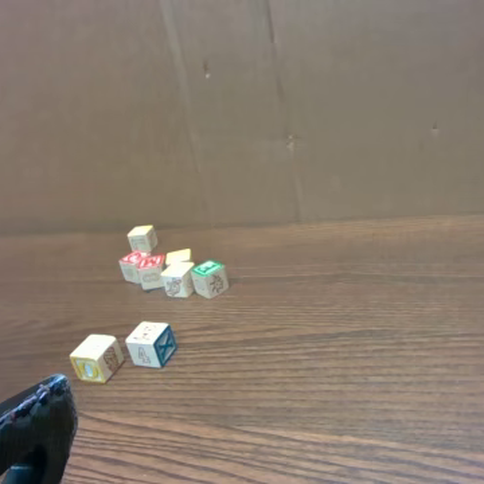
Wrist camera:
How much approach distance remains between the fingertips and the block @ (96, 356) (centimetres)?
approximately 23.4 cm
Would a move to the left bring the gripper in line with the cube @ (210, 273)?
yes
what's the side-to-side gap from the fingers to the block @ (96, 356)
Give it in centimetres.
16.7 cm left
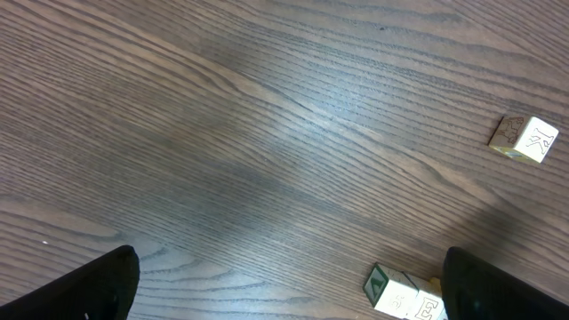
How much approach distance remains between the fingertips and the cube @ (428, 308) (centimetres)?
approximately 9.9 cm
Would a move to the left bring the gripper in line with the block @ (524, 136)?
no
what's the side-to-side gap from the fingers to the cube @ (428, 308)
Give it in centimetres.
12.6 cm right
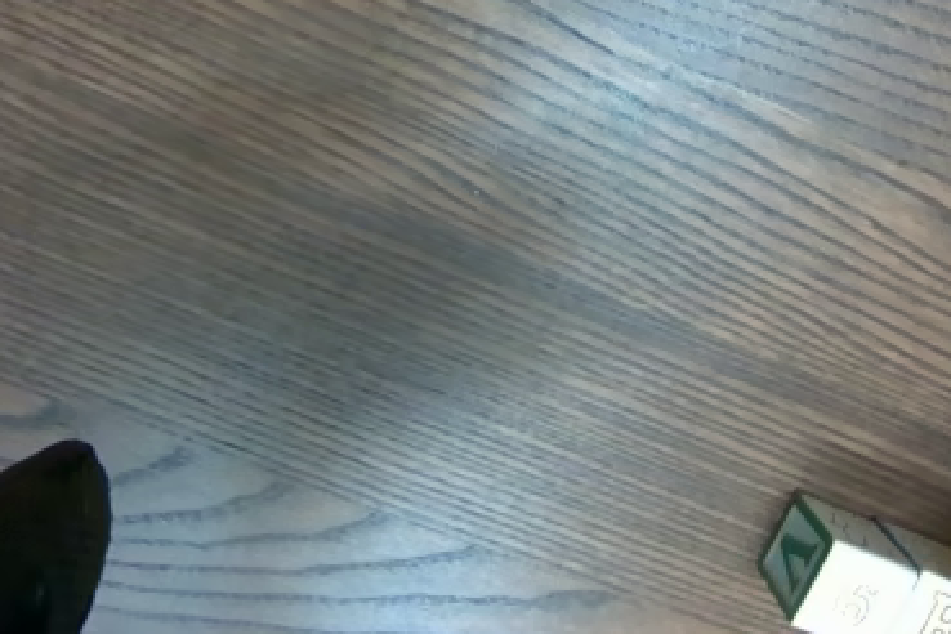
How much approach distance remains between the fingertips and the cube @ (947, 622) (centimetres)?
approximately 9.9 cm
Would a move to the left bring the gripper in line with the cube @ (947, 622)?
no
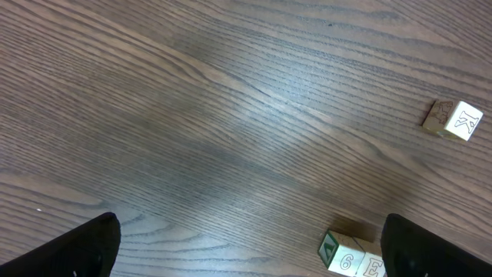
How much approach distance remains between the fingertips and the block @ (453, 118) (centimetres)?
approximately 15.1 cm
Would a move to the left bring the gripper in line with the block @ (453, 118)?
no
